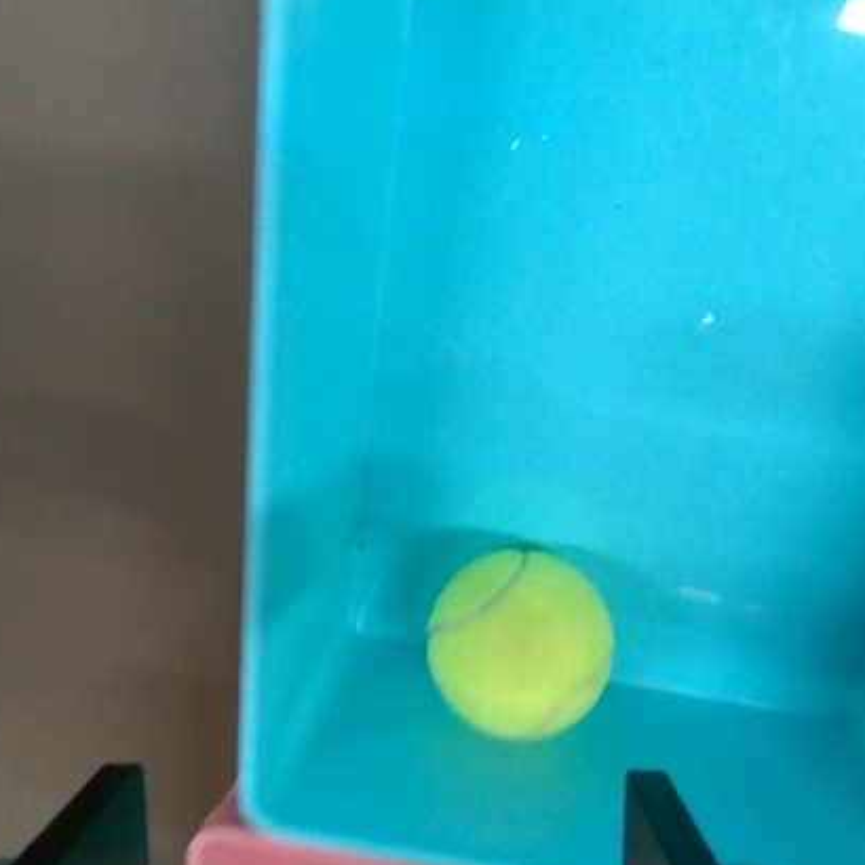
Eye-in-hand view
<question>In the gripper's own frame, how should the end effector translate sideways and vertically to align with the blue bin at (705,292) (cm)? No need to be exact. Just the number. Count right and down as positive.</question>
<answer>(10, -11)</answer>
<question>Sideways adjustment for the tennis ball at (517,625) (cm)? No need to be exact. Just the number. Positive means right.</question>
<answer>4</answer>
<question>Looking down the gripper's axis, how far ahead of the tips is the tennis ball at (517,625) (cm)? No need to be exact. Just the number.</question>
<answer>11</answer>
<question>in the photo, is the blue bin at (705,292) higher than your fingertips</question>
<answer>yes</answer>
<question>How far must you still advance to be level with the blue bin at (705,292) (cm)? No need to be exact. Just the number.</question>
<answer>12</answer>
